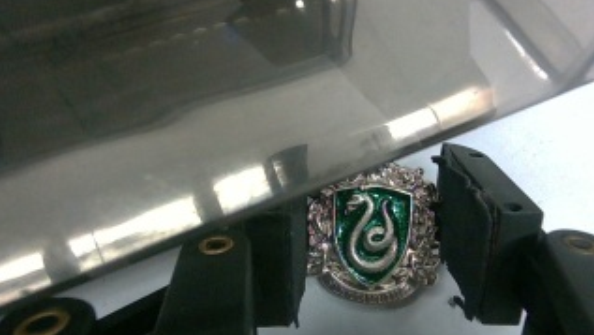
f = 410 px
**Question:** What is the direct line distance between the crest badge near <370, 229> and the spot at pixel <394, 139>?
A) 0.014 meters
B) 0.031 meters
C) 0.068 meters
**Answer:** B

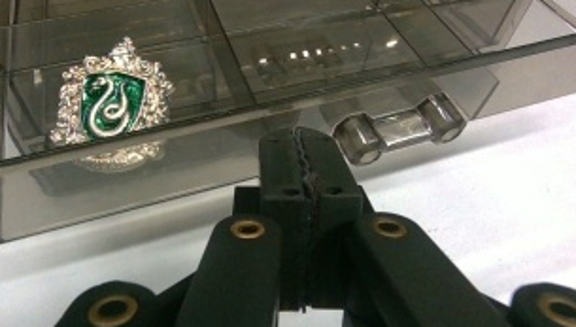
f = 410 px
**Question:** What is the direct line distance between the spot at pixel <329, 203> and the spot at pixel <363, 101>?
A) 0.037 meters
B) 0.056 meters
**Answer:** A

